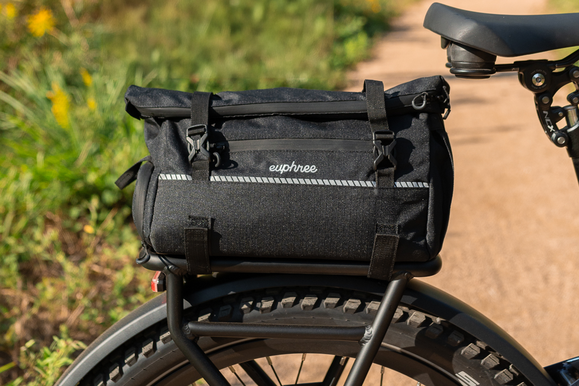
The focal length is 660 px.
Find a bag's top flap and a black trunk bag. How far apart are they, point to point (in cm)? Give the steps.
Bag's top flap: at (263, 96), depth: about 78.5 cm
Black trunk bag: at (293, 174), depth: about 74.5 cm
Gap across the image: about 10.1 cm
Depth gap = 78.5 - 74.5 = 4.0 cm
Straight-line distance = sqrt(gap across the image^2 + depth gap^2) = sqrt(10.1^2 + 4.0^2) = 10.9 cm
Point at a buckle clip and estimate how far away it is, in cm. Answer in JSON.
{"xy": [383, 149], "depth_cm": 73.0}
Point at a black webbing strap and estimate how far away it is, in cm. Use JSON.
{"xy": [380, 133], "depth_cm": 73.7}
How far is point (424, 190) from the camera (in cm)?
74.4
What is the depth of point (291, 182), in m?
0.74
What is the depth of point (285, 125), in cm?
76.8
